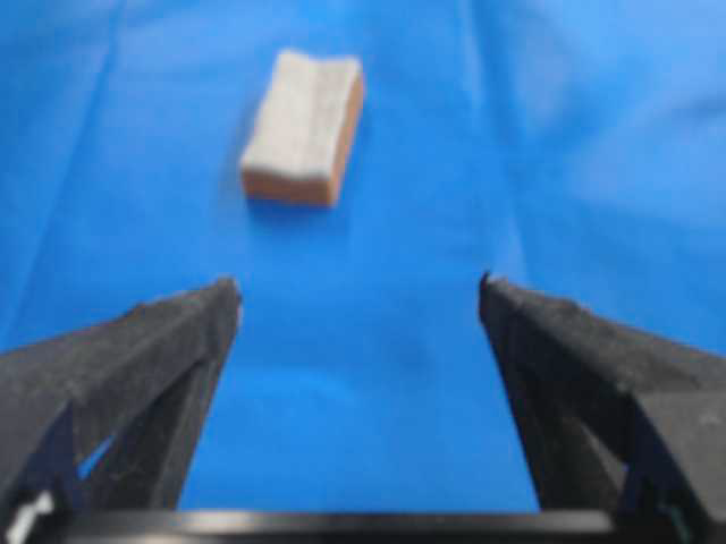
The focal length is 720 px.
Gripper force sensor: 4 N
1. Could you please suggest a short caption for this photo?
Gripper above a small block
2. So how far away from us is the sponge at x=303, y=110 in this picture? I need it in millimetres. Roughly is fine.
The depth is 443 mm.
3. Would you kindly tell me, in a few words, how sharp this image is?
Blurry and low in detail
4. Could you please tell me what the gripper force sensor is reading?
The gripper force sensor is reading 4 N.
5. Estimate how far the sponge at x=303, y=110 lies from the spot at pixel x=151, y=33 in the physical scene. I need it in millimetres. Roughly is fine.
~167 mm
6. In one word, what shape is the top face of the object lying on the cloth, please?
Rectangular
